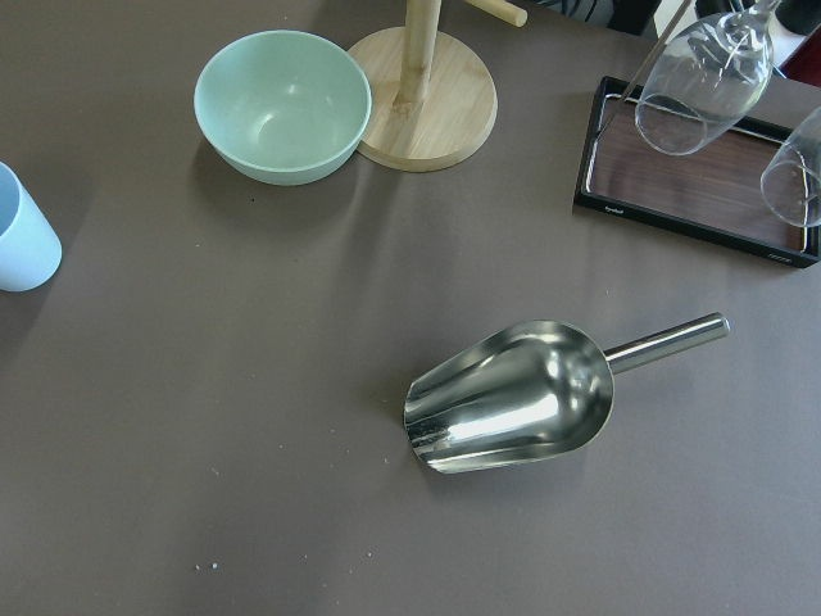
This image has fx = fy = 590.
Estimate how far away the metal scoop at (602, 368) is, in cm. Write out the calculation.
Real size ≈ 23.9 cm
Opposite edges: (407, 429), (728, 330)
Apparent size = sqrt((728 - 407)^2 + (429 - 330)^2) = 336 px
Distance from the camera = focal length * real size / apparent size = 590 * 23.9 / 336 = 42.0 cm
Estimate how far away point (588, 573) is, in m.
0.412
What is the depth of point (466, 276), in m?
0.481
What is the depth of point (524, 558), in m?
0.411
